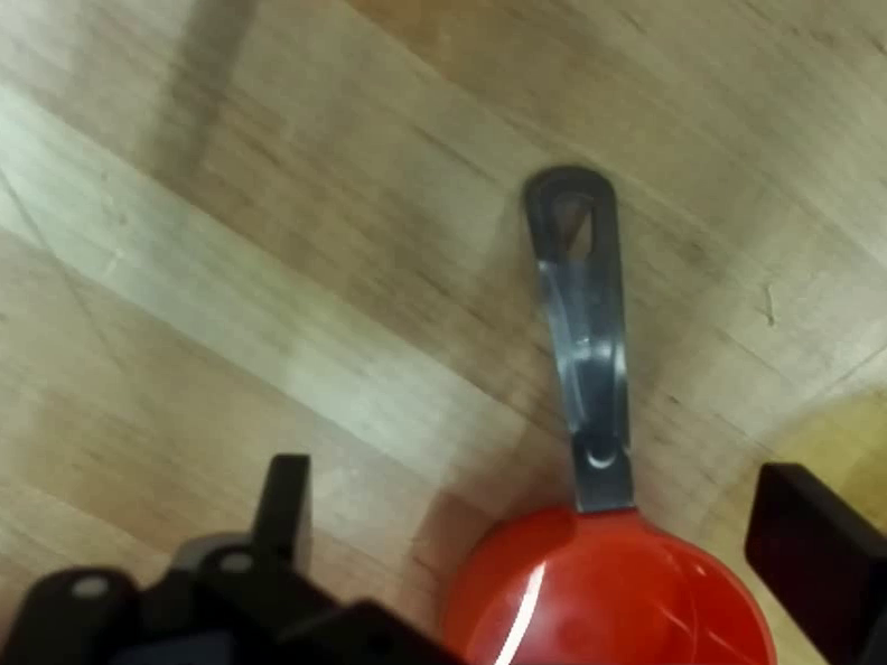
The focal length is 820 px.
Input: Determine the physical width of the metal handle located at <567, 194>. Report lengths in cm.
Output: 1.5 centimetres wide.
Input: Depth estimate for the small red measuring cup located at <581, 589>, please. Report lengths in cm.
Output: That's 21.2 centimetres.
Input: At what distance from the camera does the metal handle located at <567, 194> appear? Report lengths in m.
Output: 0.182 metres.
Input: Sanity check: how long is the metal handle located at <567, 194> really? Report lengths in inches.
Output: Maybe 3.0 inches.
